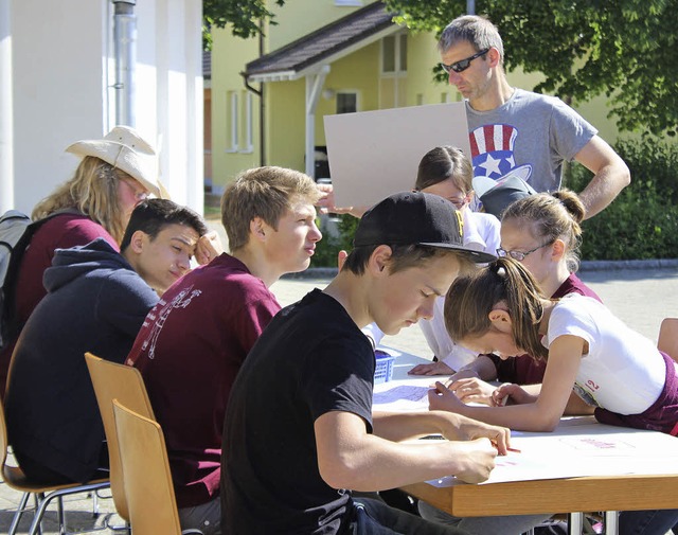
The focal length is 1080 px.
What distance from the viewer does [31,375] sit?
11.6 ft

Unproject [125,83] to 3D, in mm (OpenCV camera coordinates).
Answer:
(-1657, -1431, 8383)

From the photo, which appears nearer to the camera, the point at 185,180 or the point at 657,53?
the point at 185,180

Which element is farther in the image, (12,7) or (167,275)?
(12,7)

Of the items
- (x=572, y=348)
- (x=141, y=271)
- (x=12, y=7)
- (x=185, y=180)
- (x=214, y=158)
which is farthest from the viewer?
(x=214, y=158)

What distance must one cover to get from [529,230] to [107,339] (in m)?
1.42

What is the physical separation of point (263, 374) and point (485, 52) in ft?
8.84

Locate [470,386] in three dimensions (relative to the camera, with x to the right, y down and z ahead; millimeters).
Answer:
(396, 357, 3246)

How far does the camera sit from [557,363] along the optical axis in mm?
2887

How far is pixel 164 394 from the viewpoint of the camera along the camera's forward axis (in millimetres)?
2912

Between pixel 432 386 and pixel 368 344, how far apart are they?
1.37 m

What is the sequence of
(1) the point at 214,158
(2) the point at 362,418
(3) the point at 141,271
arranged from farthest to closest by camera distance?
(1) the point at 214,158 → (3) the point at 141,271 → (2) the point at 362,418

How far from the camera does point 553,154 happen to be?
15.7 feet

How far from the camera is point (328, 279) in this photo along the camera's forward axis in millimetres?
15375

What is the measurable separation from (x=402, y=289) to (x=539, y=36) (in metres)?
16.9

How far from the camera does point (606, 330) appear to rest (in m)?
2.92

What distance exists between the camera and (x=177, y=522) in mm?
2477

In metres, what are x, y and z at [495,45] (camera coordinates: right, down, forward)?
(0.67, -0.95, 4.63)

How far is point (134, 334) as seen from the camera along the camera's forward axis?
348 cm

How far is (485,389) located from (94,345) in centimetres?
127

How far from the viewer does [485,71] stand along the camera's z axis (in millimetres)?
4645

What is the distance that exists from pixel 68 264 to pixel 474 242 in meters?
1.40

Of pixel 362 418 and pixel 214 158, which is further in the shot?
pixel 214 158
